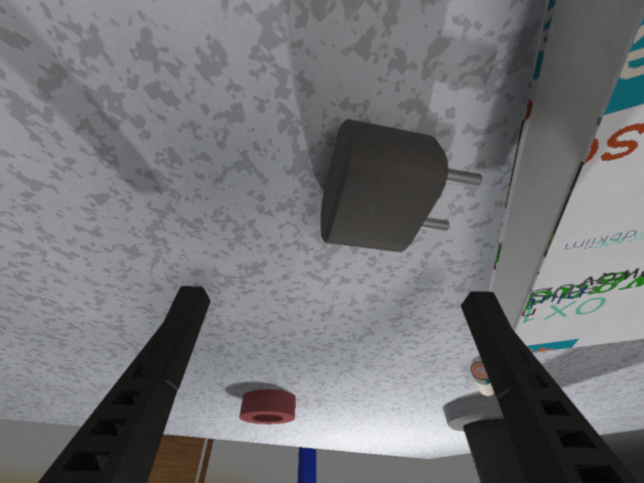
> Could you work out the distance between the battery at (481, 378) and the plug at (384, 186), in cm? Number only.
22.0
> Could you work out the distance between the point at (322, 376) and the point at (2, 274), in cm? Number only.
22.0
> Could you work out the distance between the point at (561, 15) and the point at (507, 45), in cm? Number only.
1.1
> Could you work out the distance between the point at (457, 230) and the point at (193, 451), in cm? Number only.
229.6
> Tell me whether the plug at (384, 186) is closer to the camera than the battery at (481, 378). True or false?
True
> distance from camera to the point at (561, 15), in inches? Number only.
2.4
